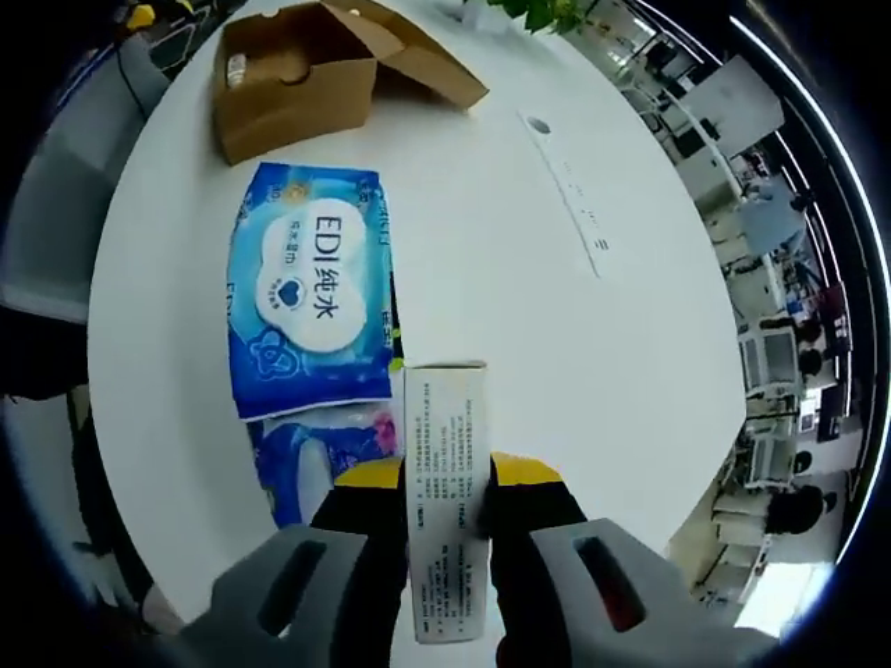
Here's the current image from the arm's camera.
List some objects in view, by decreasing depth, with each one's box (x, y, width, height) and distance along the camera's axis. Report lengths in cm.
white ruler: [518, 110, 97, 168], 31.9 cm
blue wet wipes pack: [227, 163, 166, 257], 16.6 cm
blue plastic package: [248, 404, 153, 123], 12.9 cm

